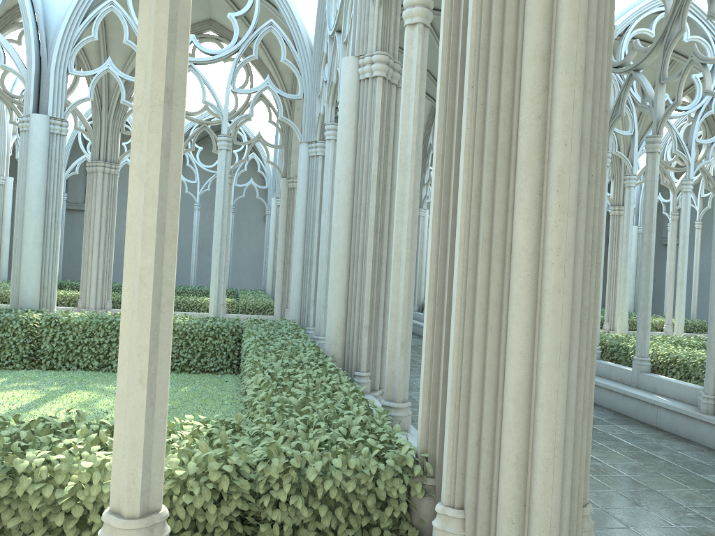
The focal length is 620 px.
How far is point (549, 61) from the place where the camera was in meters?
2.62

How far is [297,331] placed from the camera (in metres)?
9.14

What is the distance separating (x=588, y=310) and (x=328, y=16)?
8.26 m

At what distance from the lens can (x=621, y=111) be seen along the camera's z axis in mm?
10035

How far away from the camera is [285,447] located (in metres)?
3.03

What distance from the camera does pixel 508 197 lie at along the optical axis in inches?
106

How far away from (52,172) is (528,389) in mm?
9773

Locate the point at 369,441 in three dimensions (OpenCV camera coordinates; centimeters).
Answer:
(6, 92, 328)

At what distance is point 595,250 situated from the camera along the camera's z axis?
9.20ft

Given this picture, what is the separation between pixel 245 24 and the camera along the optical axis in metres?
14.0

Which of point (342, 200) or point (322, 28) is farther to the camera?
point (322, 28)

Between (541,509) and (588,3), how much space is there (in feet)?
7.02

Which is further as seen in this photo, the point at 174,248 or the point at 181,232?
the point at 181,232

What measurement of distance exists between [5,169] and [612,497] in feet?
62.2

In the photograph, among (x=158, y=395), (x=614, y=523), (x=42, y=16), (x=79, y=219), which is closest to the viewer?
(x=158, y=395)

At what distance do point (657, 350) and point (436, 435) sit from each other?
7.62 metres

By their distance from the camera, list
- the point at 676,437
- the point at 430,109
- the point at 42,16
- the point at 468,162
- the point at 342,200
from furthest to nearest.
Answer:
the point at 430,109 > the point at 42,16 > the point at 676,437 > the point at 342,200 > the point at 468,162

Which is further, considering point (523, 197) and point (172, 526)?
point (172, 526)

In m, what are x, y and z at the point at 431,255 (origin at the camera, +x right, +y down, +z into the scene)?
(0.38, -0.06, 3.17)

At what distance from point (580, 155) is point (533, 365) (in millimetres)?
917

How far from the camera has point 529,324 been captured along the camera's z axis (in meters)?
2.60

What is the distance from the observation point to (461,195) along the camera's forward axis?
2769 mm

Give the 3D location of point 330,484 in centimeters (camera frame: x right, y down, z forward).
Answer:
(-13, 104, 298)
